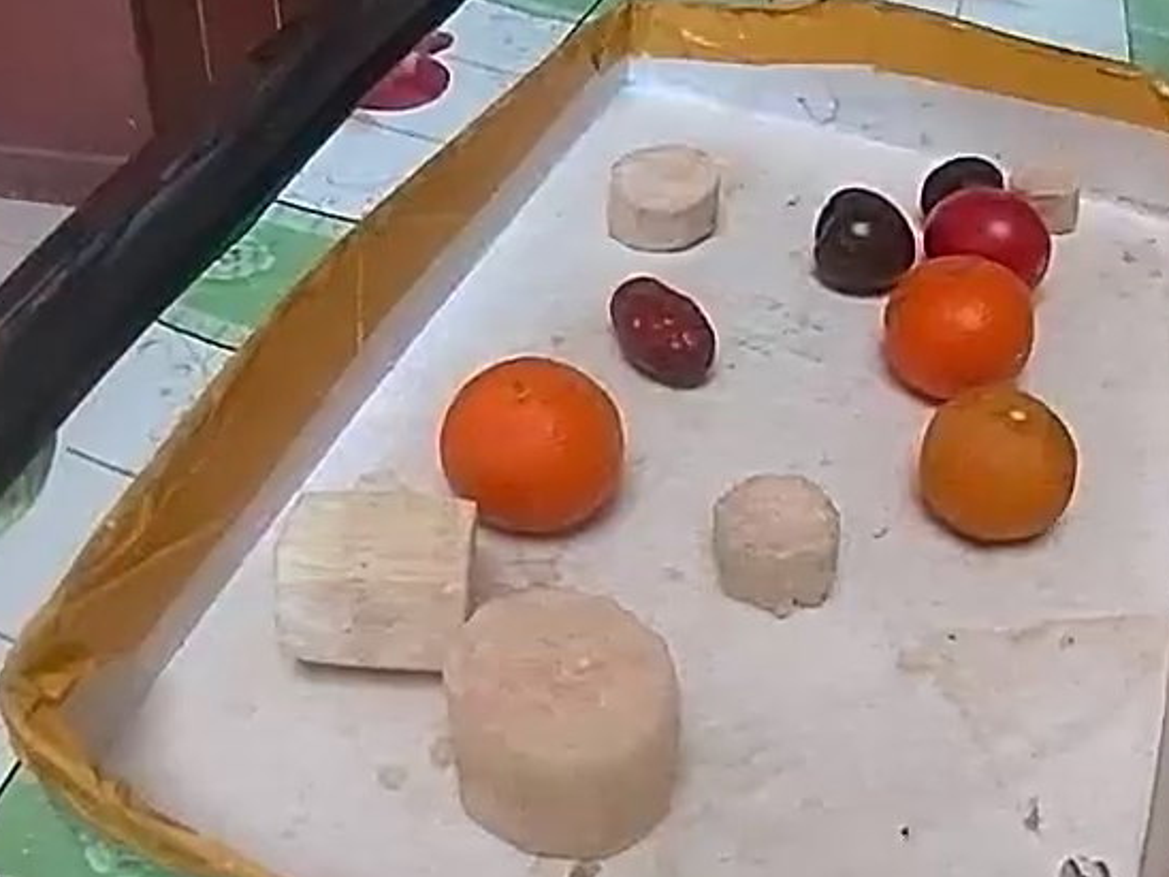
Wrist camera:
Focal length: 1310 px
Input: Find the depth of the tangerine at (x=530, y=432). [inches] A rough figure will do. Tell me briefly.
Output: The depth is 10 inches.
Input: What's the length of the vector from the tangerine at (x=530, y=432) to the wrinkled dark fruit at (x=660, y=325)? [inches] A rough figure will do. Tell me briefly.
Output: Approximately 2 inches.
